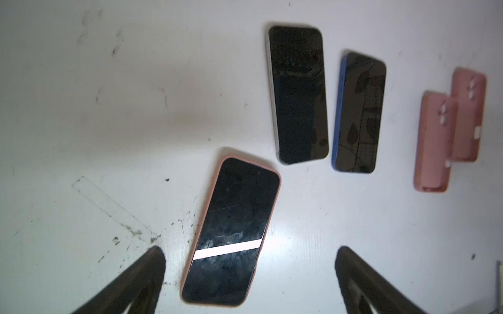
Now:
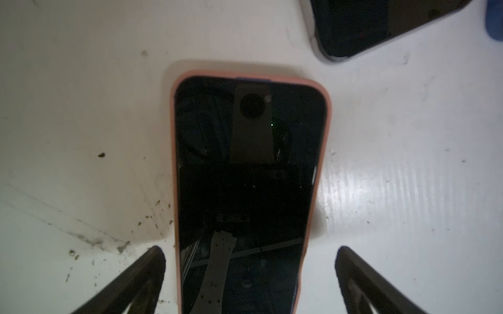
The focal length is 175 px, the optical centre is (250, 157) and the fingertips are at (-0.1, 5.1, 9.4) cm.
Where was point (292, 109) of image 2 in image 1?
[266, 180]
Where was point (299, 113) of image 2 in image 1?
[269, 182]
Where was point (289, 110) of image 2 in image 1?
[264, 180]
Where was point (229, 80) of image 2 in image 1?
[246, 162]
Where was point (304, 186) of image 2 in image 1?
[263, 216]
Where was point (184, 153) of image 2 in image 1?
[217, 189]
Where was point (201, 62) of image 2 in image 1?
[232, 150]
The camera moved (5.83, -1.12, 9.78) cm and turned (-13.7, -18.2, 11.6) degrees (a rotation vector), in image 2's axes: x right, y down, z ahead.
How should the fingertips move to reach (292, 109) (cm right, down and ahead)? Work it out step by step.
In image 1: (266, 180)
Lens distortion: small
Without the rotation = (266, 180) rotated by (13.7, 18.2, -11.6) degrees = (326, 128)
Disparity in x = 326 - 292 = 34 px
Pixels from centre = 326 - 250 = 76 px
Depth = (focal length * move right - pixels from centre * move ahead) / disparity = (175 * 5.83 - 76 * 9.78) / 34 = (1020.25 - 743.28) / 34 = 276.97 / 34 = 8.1 cm
Right of the camera = (x - centre x) * depth / focal length = (292 - 250) * 8.1 / 175 = 1.9 cm
Down from the camera = (y - centre y) * depth / focal length = (109 - 157) * 8.1 / 175 = -2.2 cm
Offset = (right, down, depth) - fingertips = (1.9, -2.2, 8.1) - (-0.1, 5.1, 9.4) = (2.0, -7.3, -1.3) cm
Between the fingers? no
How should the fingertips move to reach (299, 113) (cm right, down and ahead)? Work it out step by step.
In image 1: (269, 182)
Lens distortion: small
Without the rotation = (269, 182) rotated by (13.7, 18.2, -11.6) degrees = (330, 129)
Disparity in x = 330 - 299 = 31 px
Pixels from centre = 330 - 250 = 80 px
Depth = (focal length * move right - pixels from centre * move ahead) / disparity = (175 * 5.83 - 80 * 9.78) / 31 = (1020.25 - 782.4) / 31 = 237.85 / 31 = 7.7 cm
Right of the camera = (x - centre x) * depth / focal length = (299 - 250) * 7.7 / 175 = 2.2 cm
Down from the camera = (y - centre y) * depth / focal length = (113 - 157) * 7.7 / 175 = -1.9 cm
Offset = (right, down, depth) - fingertips = (2.2, -1.9, 7.7) - (-0.1, 5.1, 9.4) = (2.3, -7.0, -1.7) cm
Between the fingers? no
